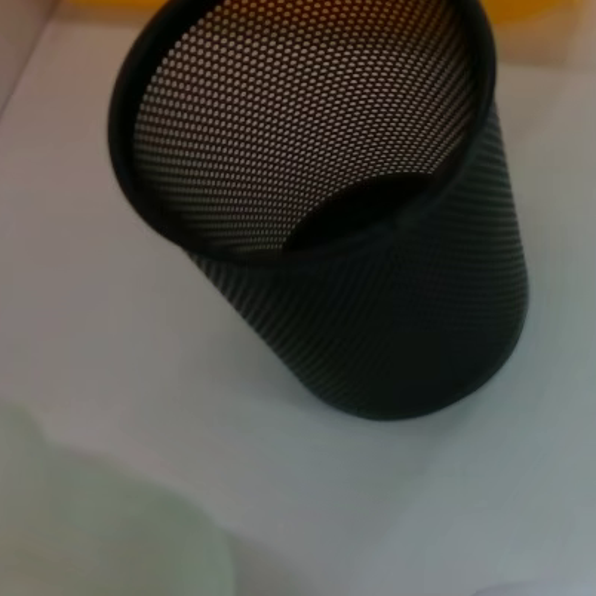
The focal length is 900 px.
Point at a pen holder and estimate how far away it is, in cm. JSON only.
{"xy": [306, 134], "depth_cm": 25.4}
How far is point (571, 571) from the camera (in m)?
0.23
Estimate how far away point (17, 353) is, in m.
0.30
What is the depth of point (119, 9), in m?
0.36
